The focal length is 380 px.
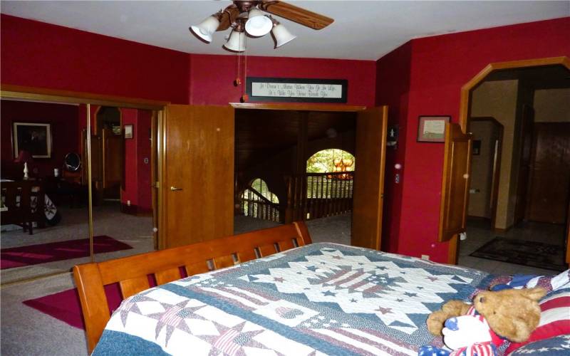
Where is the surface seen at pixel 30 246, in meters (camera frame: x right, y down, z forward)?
(-3.27, 0.88, 4.83)

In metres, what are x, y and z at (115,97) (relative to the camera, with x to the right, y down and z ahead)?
(-1.83, -0.87, 4.05)

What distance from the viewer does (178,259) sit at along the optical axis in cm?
196

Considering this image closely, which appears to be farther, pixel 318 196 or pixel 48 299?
pixel 318 196

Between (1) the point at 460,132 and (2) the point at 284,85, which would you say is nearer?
(1) the point at 460,132

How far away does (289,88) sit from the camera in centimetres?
471

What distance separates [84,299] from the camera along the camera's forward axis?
155cm

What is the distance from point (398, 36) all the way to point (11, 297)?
4.37m

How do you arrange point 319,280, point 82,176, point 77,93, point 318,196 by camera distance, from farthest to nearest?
point 318,196 > point 82,176 > point 77,93 > point 319,280

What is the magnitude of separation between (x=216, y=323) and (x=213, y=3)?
255cm

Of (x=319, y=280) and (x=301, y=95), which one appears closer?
(x=319, y=280)

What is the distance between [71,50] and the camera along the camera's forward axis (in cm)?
377

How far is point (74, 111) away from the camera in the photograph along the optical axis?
5945mm

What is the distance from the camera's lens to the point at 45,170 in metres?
5.93

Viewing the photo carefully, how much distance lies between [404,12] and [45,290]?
405cm

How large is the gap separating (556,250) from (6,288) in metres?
6.71

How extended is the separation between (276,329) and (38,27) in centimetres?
373

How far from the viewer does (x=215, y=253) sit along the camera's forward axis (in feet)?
7.01

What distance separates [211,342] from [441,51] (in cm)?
360

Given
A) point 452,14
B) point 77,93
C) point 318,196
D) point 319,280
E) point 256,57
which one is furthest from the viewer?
point 318,196

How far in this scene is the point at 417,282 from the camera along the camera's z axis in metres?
1.89

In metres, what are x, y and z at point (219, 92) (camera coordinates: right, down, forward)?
(-0.82, -1.08, 4.75)

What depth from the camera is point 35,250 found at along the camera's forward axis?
4.70 meters
